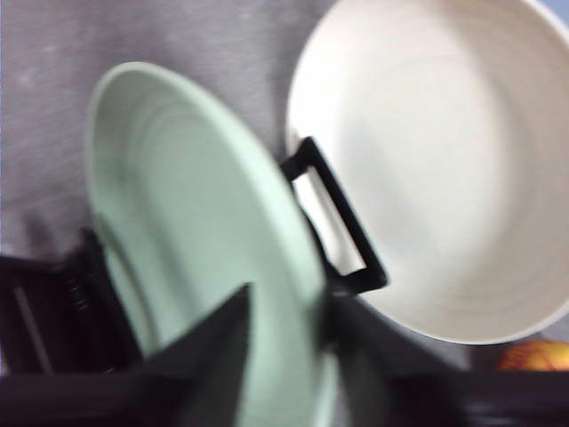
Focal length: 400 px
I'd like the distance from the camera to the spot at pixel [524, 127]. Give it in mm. 192 mm
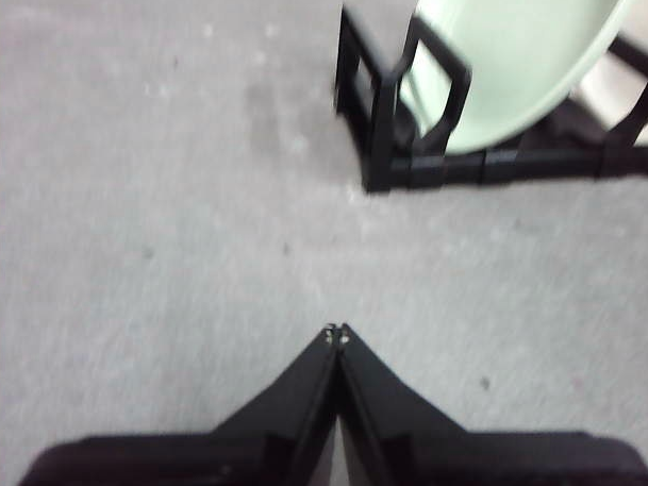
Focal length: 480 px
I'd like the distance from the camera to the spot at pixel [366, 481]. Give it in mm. 87 mm
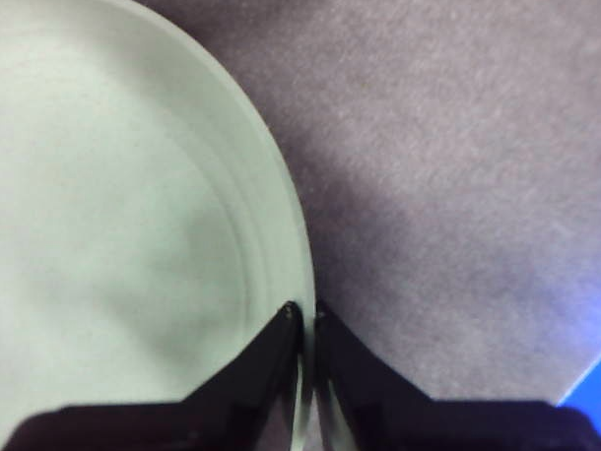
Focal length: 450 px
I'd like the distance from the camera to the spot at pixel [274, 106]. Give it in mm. 169 mm
